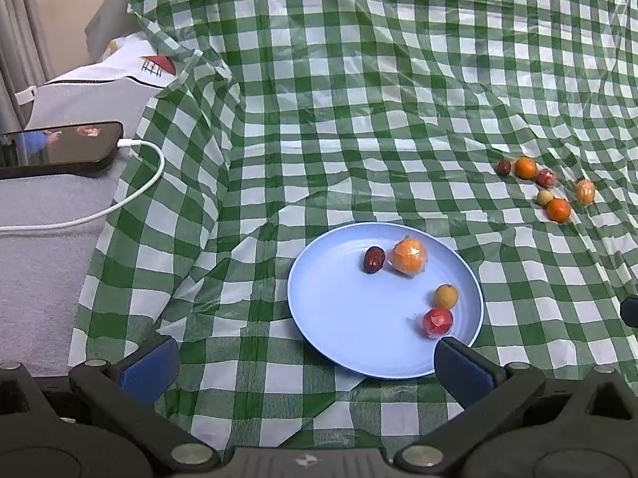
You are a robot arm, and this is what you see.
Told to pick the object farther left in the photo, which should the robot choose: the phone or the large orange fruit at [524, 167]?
the phone
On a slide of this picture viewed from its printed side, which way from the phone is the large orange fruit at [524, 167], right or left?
right
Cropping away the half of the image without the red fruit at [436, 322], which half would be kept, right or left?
right
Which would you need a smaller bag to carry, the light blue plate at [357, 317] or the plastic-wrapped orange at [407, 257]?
the plastic-wrapped orange
